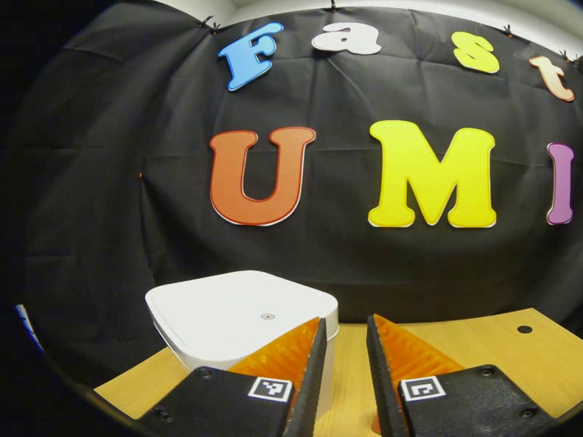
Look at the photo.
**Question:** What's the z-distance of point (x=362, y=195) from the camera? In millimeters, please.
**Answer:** ~523 millimeters

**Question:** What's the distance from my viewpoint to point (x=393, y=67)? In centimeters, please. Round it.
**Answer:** ~50 centimeters

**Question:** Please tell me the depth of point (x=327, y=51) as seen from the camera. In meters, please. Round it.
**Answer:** ~0.55 meters

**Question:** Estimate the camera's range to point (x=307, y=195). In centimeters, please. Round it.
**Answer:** ~56 centimeters

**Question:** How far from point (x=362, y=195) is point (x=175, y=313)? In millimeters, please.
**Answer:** ~462 millimeters

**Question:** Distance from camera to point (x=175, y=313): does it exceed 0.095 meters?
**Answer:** Yes

